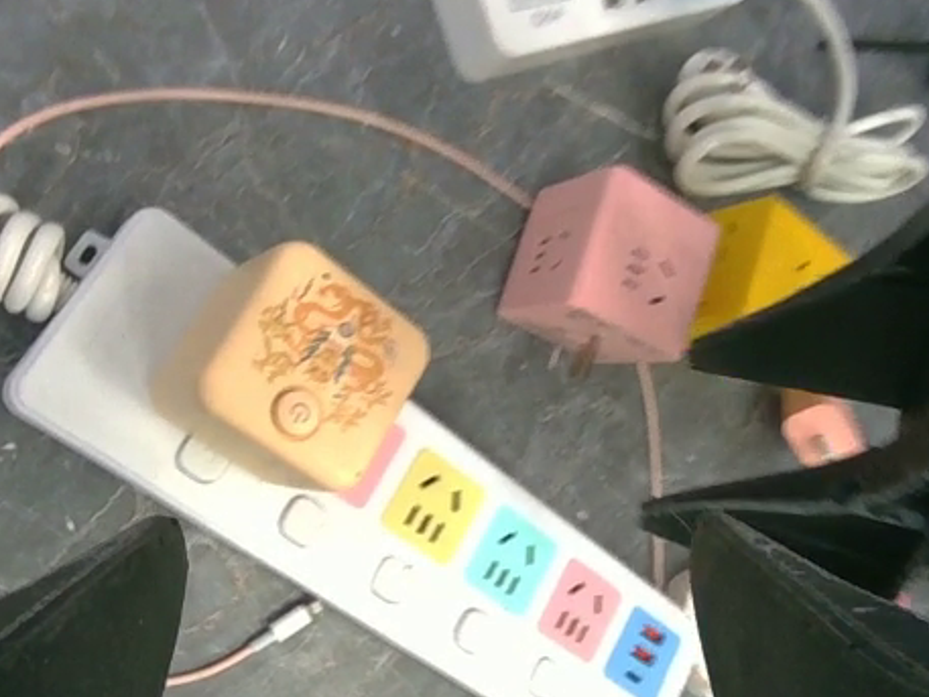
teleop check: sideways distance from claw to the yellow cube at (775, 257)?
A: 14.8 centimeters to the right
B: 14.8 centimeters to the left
A
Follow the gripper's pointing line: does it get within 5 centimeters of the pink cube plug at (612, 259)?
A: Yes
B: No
B
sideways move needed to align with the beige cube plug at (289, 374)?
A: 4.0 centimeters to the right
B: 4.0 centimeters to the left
B
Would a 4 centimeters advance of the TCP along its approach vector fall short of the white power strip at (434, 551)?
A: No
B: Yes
B
